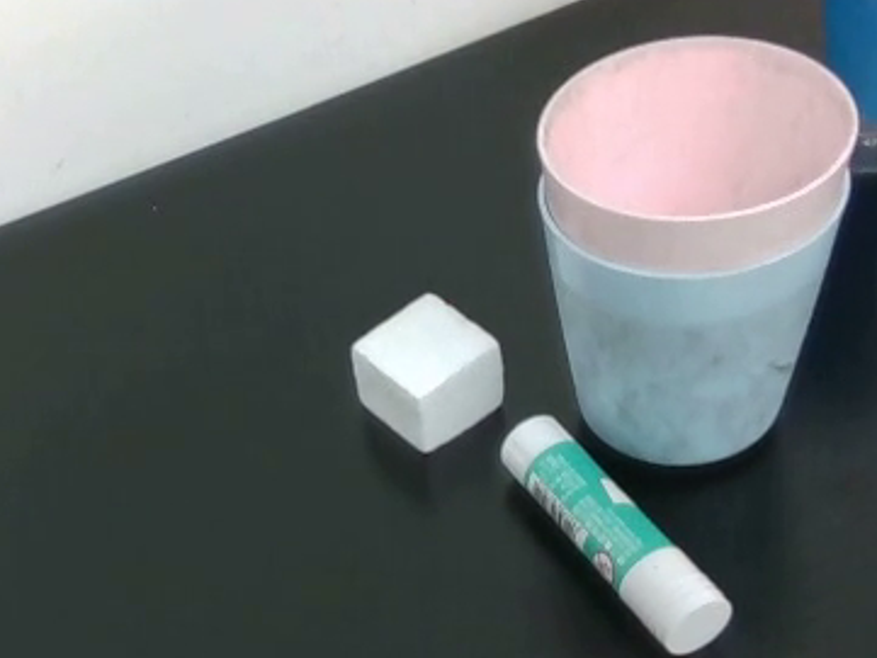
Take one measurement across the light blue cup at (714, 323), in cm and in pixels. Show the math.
Real span ≈ 6.6 cm
Opposite edges: (563, 325), (808, 323)
Span in pixels = sqrt((808 - 563)^2 + (325 - 323)^2) = 245 px
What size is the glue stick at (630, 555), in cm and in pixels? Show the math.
Real span ≈ 8.8 cm
Opposite edges: (512, 432), (712, 640)
Span in pixels = sqrt((712 - 512)^2 + (640 - 432)^2) = 289 px
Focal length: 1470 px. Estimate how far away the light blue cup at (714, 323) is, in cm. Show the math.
Distance = focal length * real span / span in pixels = 1470 * 6.6 / 245 = 39.6 cm
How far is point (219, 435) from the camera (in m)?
0.502
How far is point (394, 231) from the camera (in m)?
0.557
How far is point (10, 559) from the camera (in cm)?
48.2
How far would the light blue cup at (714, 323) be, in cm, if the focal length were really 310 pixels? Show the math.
Distance = focal length * real span / span in pixels = 310 * 6.6 / 245 = 8.4 cm
